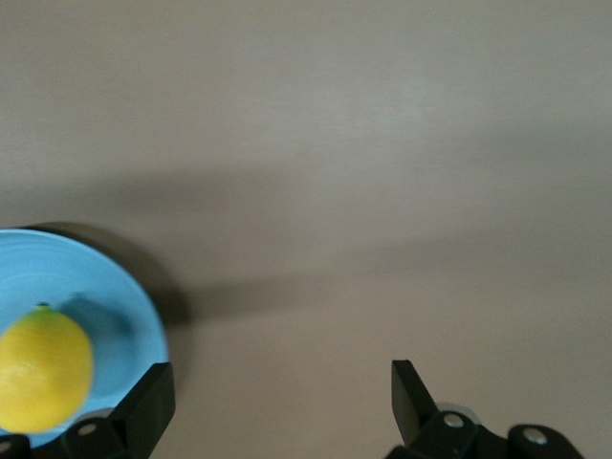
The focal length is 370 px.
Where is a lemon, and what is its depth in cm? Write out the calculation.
Position in the image: (43, 369)
Endpoints: (46, 305), (46, 430)
Span in pixels = 430 - 305 = 125 px
Real span ≈ 8.7 cm
Depth = focal length · real span / span in pixels = 370 · 8.7 / 125 = 25.8 cm
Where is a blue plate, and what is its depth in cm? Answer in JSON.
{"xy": [119, 291], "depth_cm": 29.1}
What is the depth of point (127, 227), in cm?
29.1
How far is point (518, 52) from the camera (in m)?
0.304
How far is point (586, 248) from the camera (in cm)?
35.0
